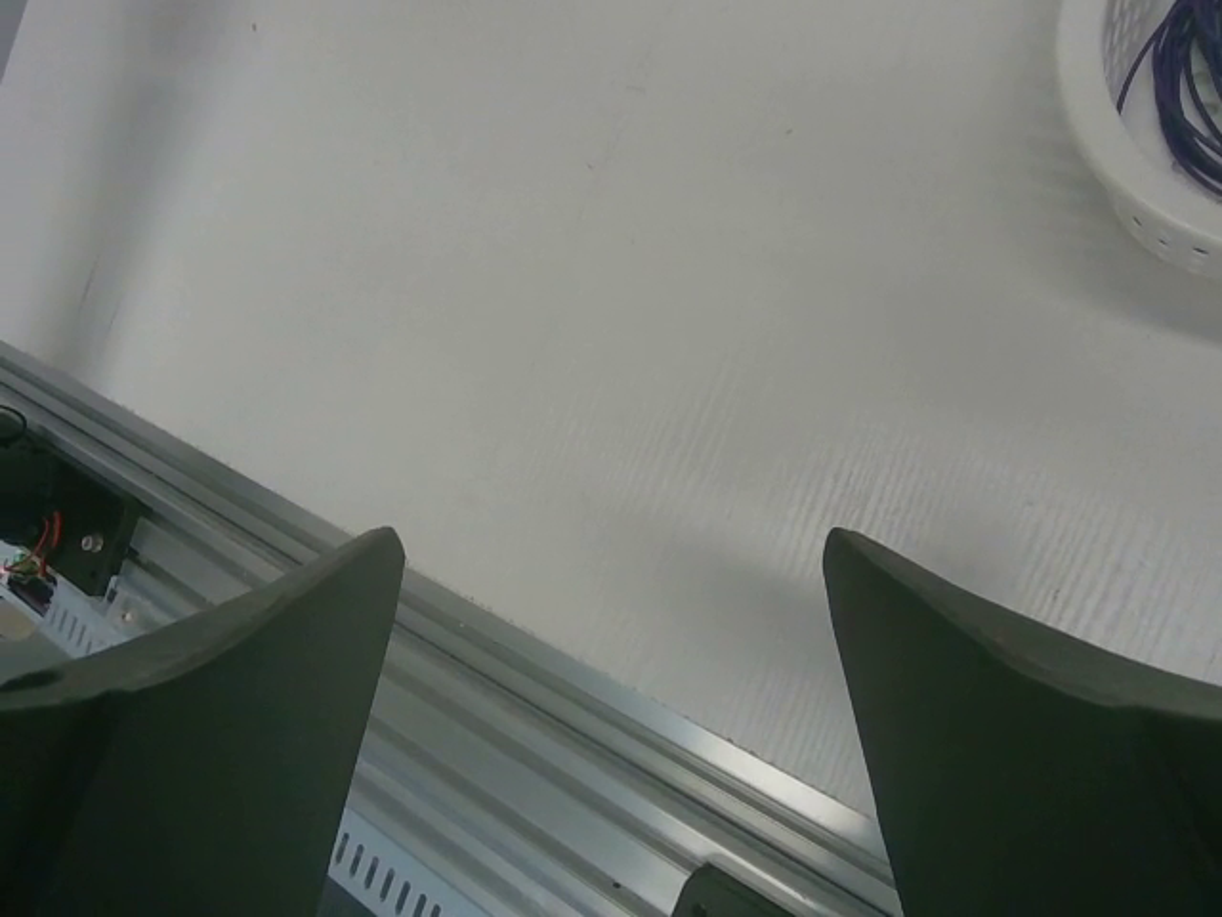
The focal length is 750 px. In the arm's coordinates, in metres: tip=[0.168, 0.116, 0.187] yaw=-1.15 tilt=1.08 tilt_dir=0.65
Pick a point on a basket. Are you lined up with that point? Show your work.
Basket: pixel (1169, 214)
Spot straight below the gripper: (783, 566)
Gap right in the image ≈ 0.125 m
Gap up in the image ≈ 0.092 m
Image right, in the arm's axes = (cos(yaw), sin(yaw)) = (cos(-1.15), sin(-1.15)) = (0.408, -0.913)
Image up, in the arm's axes = (-sin(yaw), cos(yaw)) = (0.913, 0.408)
Move = gap right × image right + gap up × image up = 0.125 × (0.408, -0.913) + 0.092 × (0.913, 0.408) = (0.135, -0.077) m
Goal = tip + move = (0.168, 0.116) + (0.135, -0.077) = (0.303, 0.039) m
Distance to move = √(0.135² + (-0.077)²) = 0.155 m
Lined up (within 0.02 m)? 0.155 ≥ 0.02, so no
